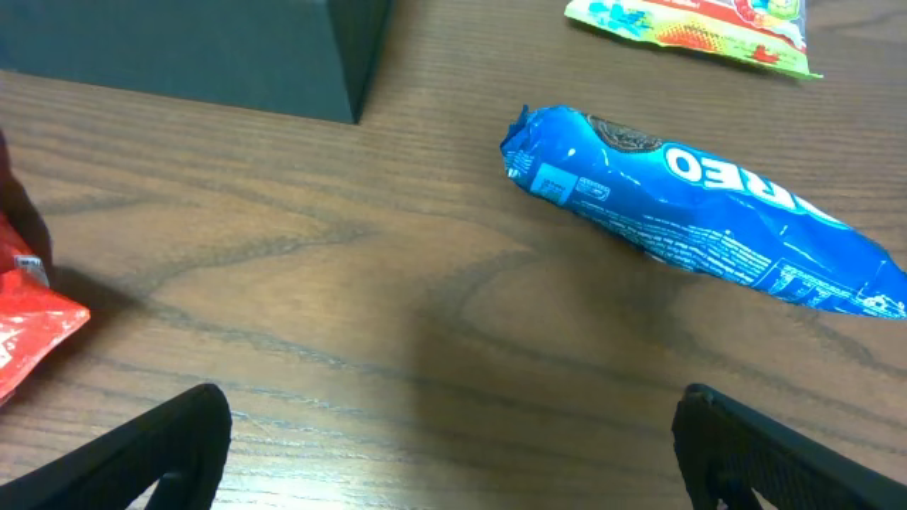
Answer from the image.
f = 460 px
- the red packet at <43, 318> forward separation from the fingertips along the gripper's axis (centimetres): 7.2
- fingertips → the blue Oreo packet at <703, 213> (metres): 0.152
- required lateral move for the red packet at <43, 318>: left
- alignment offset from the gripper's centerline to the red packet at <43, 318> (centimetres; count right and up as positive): (-15.3, -2.2)
